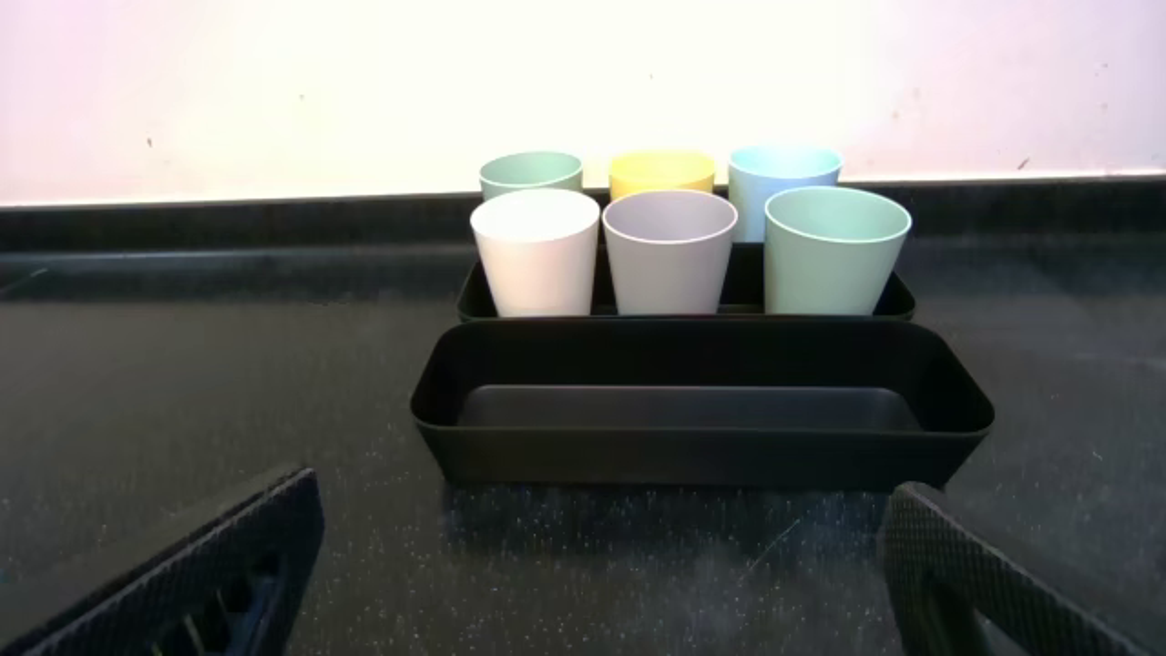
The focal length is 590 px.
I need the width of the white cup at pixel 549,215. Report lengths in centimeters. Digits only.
6.6
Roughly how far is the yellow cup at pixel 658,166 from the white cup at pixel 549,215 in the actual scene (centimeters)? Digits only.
11.9
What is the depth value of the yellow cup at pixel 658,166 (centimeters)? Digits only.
44.7
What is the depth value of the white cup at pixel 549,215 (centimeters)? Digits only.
37.5
